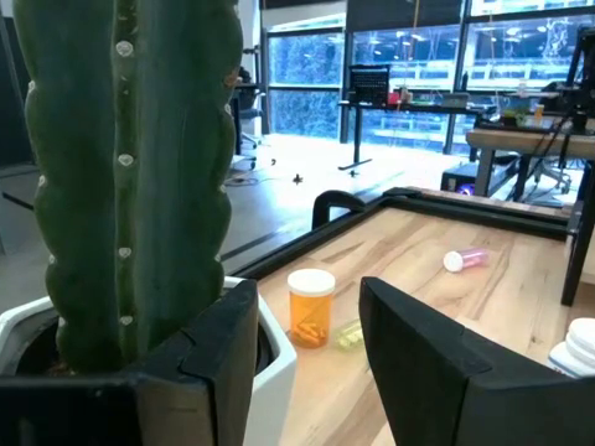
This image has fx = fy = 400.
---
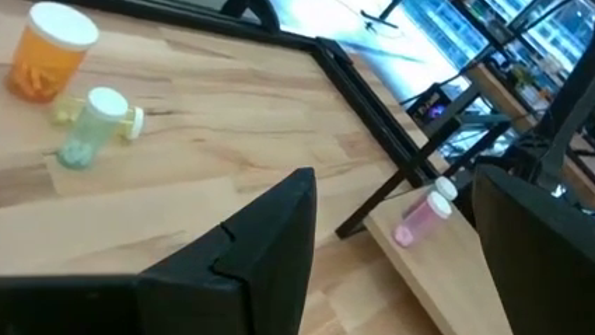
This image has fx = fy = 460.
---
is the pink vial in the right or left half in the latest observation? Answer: right
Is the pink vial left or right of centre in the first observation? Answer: right
